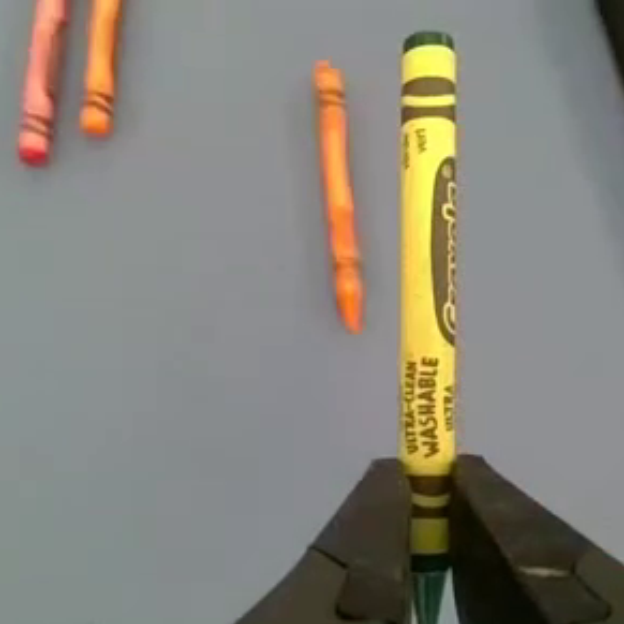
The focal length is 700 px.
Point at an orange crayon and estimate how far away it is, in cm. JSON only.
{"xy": [327, 76], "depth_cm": 24.6}
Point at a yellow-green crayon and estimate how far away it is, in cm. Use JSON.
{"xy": [427, 52], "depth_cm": 10.2}
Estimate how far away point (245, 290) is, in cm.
24.2
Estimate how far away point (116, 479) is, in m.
0.231
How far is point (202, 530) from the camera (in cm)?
23.5
